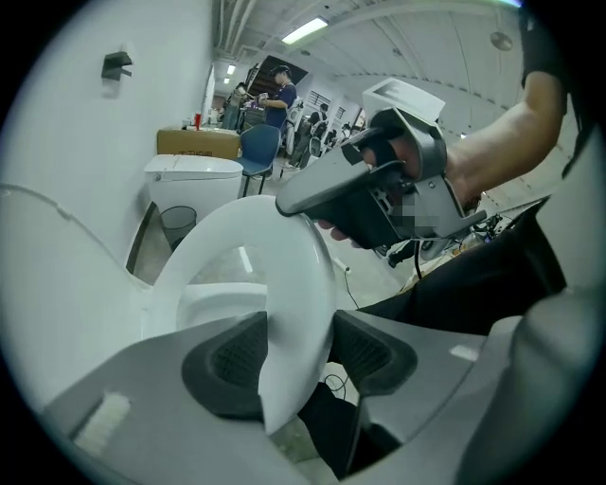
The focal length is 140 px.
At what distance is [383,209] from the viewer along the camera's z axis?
0.133 meters

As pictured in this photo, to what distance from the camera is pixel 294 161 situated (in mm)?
3326

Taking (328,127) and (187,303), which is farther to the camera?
(328,127)

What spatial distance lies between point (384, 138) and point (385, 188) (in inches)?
2.04

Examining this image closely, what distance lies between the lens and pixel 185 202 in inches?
30.54

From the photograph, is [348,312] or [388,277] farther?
[388,277]

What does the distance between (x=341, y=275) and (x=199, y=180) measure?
127.7cm

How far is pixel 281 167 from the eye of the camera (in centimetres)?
292.7

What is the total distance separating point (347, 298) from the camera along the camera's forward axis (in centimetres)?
104.4

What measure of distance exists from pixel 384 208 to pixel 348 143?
7.8 cm

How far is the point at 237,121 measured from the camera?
2.832 metres

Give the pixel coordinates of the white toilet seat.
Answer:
(275, 256)

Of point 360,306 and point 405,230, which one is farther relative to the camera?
point 360,306

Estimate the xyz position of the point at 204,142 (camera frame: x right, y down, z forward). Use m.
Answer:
(-0.922, -0.942, 1.027)

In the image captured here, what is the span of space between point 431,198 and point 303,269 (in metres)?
0.115

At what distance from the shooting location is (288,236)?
4.42 inches

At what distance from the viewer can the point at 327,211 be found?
0.454 ft

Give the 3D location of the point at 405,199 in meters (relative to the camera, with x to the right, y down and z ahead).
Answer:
(0.090, -0.038, 0.108)
